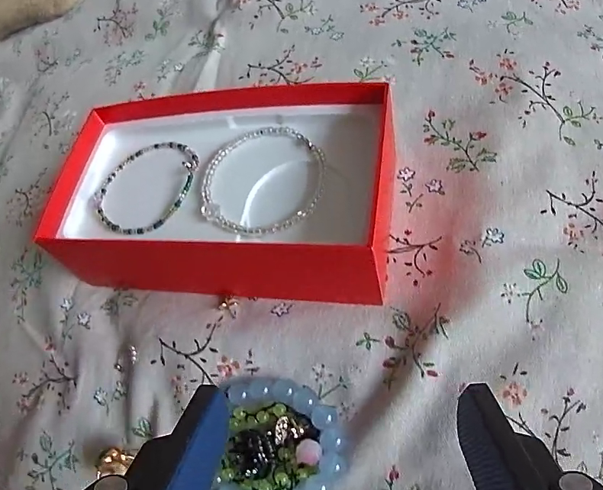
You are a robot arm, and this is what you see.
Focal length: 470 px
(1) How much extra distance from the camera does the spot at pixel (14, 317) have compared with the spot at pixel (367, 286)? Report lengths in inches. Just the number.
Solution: 2.8
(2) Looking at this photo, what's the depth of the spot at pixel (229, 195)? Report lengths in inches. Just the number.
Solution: 9.1
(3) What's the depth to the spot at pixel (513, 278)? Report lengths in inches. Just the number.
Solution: 7.9
